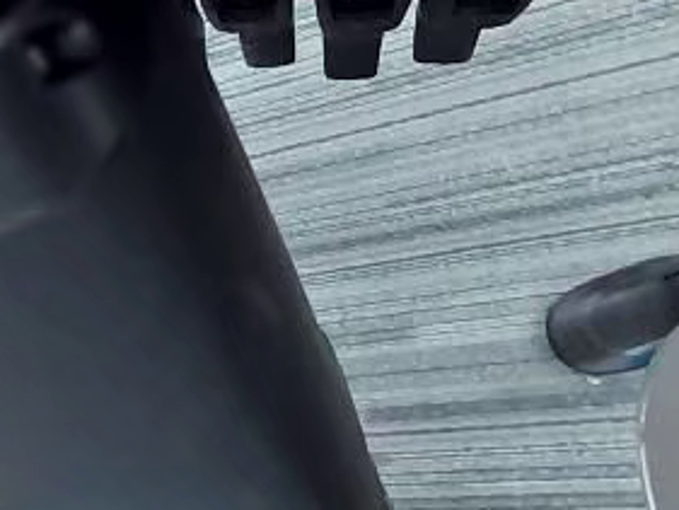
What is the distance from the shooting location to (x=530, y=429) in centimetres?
60.6

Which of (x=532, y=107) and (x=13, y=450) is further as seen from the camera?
(x=532, y=107)

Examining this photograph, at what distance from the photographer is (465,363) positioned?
620 mm

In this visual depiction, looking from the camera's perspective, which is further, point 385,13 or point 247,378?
point 385,13

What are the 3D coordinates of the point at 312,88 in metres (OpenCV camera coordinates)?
(-0.023, -0.154, 0.665)

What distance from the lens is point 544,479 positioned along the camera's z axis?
60.3 centimetres

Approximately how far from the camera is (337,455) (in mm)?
69

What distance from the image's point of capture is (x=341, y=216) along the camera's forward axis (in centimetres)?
65.4

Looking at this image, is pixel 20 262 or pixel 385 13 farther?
pixel 385 13

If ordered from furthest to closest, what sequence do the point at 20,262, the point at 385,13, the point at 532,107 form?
the point at 532,107, the point at 385,13, the point at 20,262

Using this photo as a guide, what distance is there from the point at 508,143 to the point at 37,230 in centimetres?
59.7

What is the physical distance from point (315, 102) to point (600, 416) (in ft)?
1.120

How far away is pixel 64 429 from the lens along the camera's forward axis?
0.056m

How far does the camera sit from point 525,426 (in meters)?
0.607

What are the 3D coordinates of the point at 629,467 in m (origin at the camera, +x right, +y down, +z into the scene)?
(0.207, 0.151, 0.586)

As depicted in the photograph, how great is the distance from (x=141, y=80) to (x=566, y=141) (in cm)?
59.2

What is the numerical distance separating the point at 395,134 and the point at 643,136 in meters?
0.189

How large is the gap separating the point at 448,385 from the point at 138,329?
1.930 ft

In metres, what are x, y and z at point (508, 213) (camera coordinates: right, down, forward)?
(0.135, -0.035, 0.614)

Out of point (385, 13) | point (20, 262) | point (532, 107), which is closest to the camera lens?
point (20, 262)

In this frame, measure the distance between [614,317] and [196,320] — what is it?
0.549 metres

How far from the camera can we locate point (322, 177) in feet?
2.165

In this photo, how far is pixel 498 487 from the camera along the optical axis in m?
0.612
